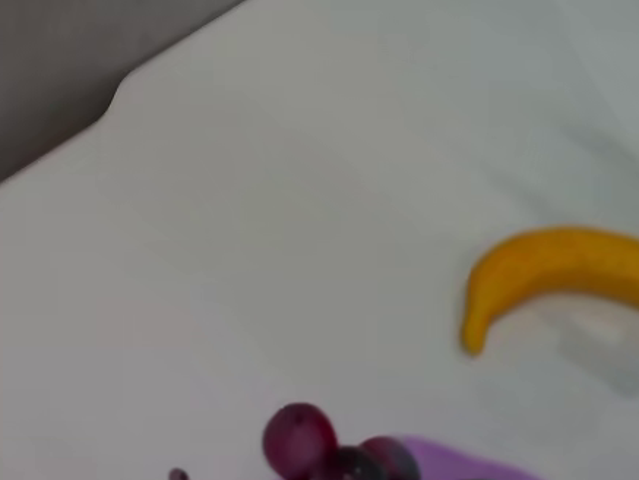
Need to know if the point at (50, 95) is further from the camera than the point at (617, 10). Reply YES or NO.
NO
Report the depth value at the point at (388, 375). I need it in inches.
approx. 21.5 inches
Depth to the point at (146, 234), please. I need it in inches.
approx. 23.5 inches
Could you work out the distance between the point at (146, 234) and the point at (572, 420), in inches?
approx. 11.5 inches
